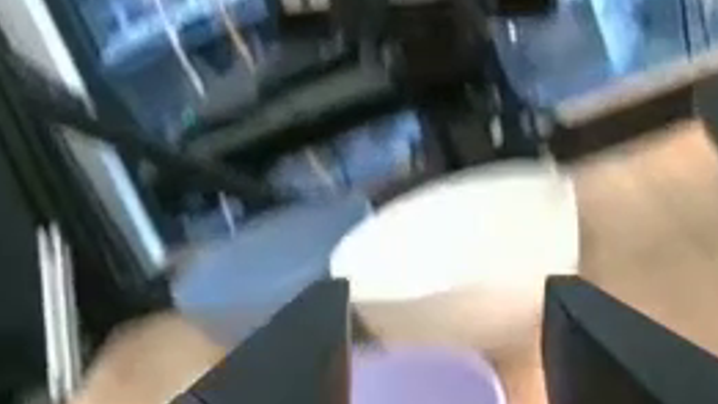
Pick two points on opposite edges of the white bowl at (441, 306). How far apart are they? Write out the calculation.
Actual span ~ 15.0 cm
Opposite edges: (331, 258), (579, 258)
Span in the image = 579 - 331 = 248 px
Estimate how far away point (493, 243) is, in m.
0.57
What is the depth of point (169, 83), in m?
3.60
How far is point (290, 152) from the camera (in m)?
1.18
